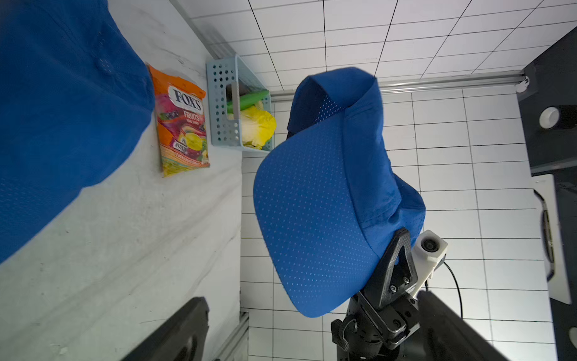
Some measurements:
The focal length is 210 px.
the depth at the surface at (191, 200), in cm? Looks like 47.1 centimetres.
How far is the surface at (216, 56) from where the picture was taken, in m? Looks like 0.612 metres.
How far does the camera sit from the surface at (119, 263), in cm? Estimated at 31.0 centimetres.
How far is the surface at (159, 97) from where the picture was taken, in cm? Estimated at 36.7 centimetres.
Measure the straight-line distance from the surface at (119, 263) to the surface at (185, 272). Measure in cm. 15.5 centimetres
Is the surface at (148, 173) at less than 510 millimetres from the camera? yes
